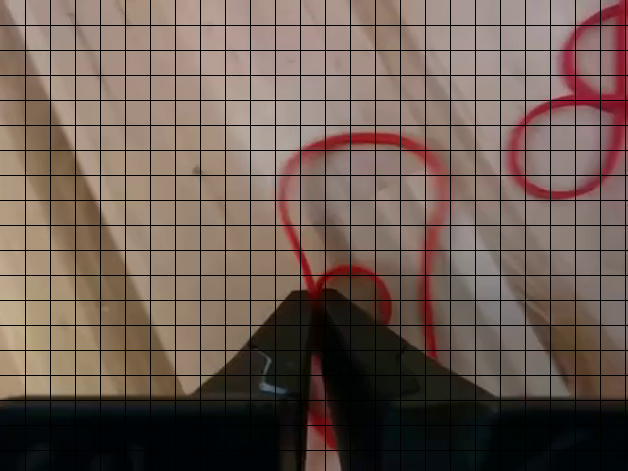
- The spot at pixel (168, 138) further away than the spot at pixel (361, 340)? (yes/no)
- yes
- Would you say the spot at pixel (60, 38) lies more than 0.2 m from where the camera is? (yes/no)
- no
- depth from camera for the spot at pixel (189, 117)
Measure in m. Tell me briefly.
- Estimated at 0.111 m.
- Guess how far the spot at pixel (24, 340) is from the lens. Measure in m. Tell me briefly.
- The camera is 0.111 m from the spot at pixel (24, 340).
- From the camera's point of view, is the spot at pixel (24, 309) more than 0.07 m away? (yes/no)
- yes
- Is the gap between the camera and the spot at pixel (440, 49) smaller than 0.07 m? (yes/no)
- no
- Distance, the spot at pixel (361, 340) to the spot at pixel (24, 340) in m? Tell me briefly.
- Close to 0.095 m.
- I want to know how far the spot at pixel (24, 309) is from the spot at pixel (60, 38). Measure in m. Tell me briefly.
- They're about 0.078 m apart.
